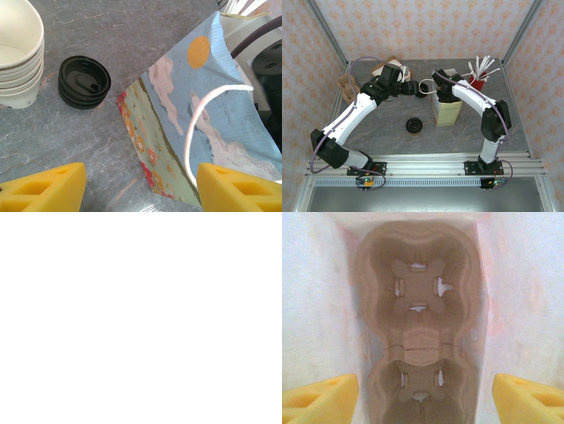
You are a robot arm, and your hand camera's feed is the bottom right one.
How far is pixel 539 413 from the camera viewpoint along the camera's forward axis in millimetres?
57

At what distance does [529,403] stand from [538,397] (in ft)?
0.033

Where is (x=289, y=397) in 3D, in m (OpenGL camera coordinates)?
(-0.053, -0.032, -0.067)

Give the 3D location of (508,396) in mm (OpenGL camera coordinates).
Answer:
(38, -36, -77)

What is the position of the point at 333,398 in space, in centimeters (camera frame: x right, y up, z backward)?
(-3.7, -3.3, -6.9)

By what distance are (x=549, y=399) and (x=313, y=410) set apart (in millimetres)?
90

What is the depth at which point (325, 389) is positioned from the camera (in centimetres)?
7.2

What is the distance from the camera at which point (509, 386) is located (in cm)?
7.6

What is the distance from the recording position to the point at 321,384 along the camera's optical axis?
0.076 m

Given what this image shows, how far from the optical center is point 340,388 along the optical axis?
75mm

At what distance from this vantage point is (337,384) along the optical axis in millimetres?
77

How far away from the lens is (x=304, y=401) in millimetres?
71

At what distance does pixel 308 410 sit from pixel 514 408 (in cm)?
7.9

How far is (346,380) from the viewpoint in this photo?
3.17 inches

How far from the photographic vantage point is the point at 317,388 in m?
0.073
